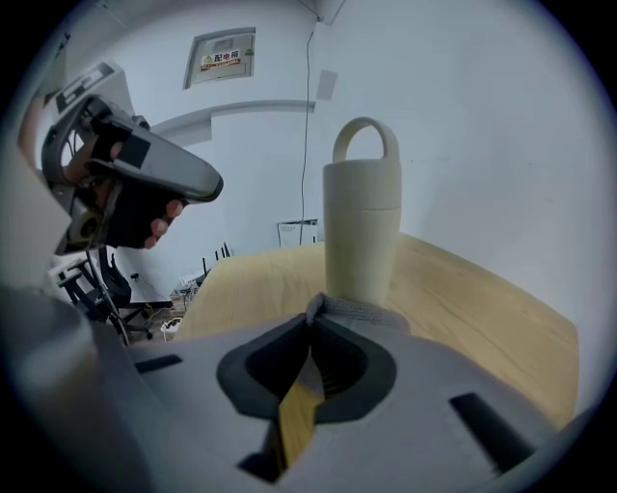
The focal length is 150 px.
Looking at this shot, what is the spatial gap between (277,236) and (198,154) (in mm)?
792

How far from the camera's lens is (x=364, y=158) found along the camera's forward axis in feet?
1.881

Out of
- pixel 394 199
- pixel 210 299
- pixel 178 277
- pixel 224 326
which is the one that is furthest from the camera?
pixel 178 277

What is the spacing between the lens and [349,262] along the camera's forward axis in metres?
0.100

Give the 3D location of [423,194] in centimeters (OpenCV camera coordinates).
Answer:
(33.8, -14.5, 35.7)

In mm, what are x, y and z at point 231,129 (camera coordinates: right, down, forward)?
(-471, -685, 684)

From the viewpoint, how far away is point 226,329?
0.163 m

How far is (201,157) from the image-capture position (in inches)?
29.62

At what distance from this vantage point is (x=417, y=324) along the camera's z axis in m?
0.149

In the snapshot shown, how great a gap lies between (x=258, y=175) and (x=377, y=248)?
922mm

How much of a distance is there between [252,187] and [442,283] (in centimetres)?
97.4

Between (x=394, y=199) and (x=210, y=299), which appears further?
(x=210, y=299)

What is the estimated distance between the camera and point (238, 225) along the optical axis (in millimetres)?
901

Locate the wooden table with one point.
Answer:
(482, 308)

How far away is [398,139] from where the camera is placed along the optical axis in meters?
0.383

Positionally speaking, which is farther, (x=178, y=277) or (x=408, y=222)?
(x=178, y=277)

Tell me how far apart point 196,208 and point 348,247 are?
1.138m

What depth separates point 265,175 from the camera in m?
0.838
